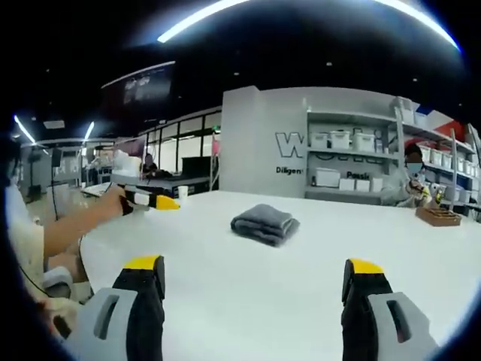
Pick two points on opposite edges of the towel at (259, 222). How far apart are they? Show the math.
Actual span ≈ 20.1 cm
Edge pixels: (238, 215), (294, 233)
Apparent span = √((294 - 238)² + (233 - 215)²) = 59 px
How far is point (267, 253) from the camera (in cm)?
39.2
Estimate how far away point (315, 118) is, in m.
2.21
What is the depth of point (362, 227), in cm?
52.7
